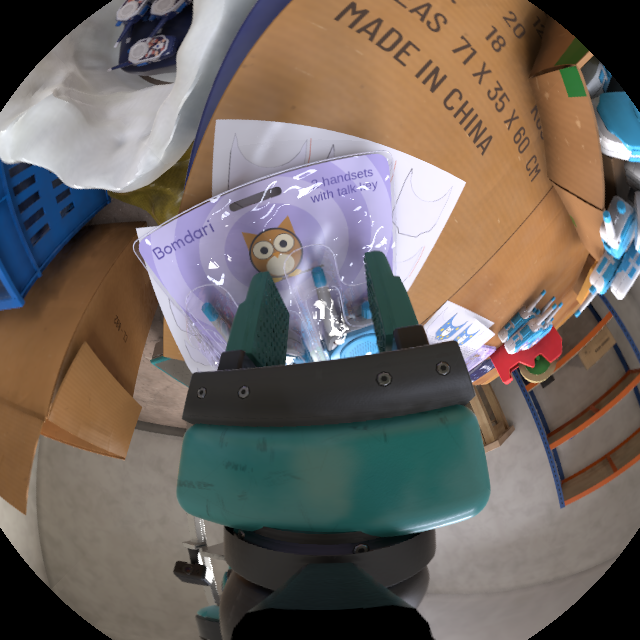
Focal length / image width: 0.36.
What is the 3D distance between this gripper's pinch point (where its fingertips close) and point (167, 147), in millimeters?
238

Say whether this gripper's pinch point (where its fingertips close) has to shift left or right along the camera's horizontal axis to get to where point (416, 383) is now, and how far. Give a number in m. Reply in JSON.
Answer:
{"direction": "right", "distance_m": 0.025}

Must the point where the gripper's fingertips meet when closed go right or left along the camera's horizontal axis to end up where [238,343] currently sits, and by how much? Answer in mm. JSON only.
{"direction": "left", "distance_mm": 35}

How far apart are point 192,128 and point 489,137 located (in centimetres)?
30.0

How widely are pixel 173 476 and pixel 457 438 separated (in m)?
2.52

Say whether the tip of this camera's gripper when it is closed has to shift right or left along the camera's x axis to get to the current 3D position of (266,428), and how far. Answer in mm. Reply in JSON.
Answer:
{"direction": "left", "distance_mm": 17}

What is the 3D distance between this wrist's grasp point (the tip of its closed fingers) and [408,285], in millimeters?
125

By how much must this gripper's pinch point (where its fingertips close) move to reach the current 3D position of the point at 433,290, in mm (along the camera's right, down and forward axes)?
(124, -14, 102)

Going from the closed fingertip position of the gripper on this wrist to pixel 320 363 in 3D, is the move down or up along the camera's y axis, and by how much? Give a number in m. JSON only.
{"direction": "down", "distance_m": 0.032}

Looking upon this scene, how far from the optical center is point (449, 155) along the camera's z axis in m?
0.12

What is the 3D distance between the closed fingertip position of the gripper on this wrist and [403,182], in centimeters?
9.7

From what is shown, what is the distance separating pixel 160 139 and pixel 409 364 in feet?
1.00

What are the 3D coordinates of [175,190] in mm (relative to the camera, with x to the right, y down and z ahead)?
(-329, -294, 392)

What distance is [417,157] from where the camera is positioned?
120 mm

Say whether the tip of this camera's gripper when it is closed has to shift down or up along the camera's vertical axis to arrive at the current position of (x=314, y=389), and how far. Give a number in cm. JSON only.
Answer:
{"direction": "down", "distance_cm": 3.9}

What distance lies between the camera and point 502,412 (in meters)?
1.41

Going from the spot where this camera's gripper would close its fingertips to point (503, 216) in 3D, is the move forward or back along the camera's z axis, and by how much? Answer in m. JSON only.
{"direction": "forward", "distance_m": 0.033}

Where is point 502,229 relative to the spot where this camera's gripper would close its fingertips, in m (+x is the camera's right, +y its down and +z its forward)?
(0.191, -0.076, 0.045)

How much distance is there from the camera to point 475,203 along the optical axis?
0.15m

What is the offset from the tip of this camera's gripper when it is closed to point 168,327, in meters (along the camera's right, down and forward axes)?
(-0.155, 0.027, 0.069)
